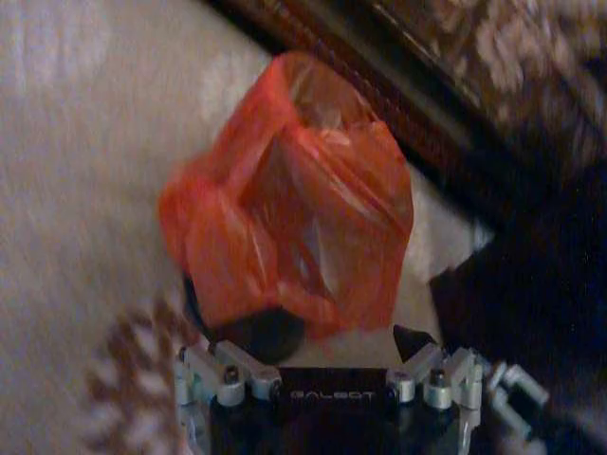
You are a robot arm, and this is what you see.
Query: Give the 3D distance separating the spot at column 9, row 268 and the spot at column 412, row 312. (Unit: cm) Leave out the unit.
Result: 74.3
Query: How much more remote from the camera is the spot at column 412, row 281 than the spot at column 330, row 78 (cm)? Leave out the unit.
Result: 41.4
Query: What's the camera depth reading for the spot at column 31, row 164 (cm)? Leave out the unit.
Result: 37.8
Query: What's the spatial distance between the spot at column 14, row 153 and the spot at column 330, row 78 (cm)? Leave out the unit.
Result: 39.9
